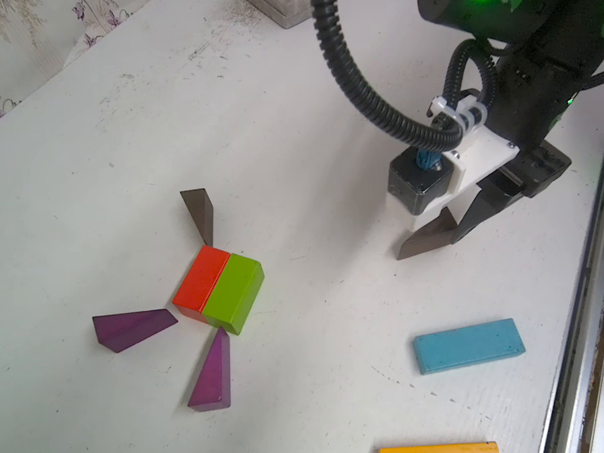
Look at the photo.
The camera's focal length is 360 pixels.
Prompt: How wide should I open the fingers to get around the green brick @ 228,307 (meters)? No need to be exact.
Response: Roughly 0.04 meters.

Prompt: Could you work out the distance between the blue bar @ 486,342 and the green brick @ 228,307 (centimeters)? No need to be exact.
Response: Close to 22 centimeters.

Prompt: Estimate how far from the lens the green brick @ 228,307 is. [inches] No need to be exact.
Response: About 12 inches.

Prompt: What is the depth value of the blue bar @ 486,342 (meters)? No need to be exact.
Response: About 0.31 meters.

